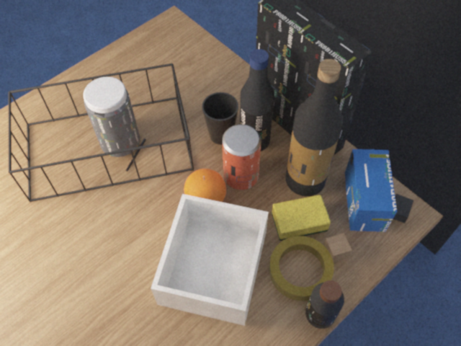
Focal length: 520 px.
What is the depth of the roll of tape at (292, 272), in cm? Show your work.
True span: about 11.1 cm
Opposite edges: (275, 288), (323, 245)
Span in the image = sqrt((323 - 275)^2 + (288 - 245)^2) = 64 px
Distance from the camera = focal length * true span / span in the image = 520 * 11.1 / 64 = 90.2 cm
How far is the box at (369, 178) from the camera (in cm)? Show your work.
True span: about 14.3 cm
Opposite edges: (367, 149), (374, 230)
Span in the image = sqrt((374 - 367)^2 + (230 - 149)^2) = 81 px
Distance from the camera = focal length * true span / span in the image = 520 * 14.3 / 81 = 91.8 cm
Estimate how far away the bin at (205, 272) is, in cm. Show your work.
True span: about 18.3 cm
Opposite edges: (196, 313), (221, 202)
Span in the image = sqrt((221 - 196)^2 + (313 - 202)^2) = 114 px
Distance from the camera = focal length * true span / span in the image = 520 * 18.3 / 114 = 83.5 cm
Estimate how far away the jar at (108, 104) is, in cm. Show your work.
True span: about 13.8 cm
Opposite edges: (101, 78), (120, 149)
Span in the image = sqrt((120 - 101)^2 + (149 - 78)^2) = 73 px
Distance from the camera = focal length * true span / span in the image = 520 * 13.8 / 73 = 98.3 cm
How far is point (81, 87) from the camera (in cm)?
110.7
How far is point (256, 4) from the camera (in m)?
2.315
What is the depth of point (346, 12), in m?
1.329
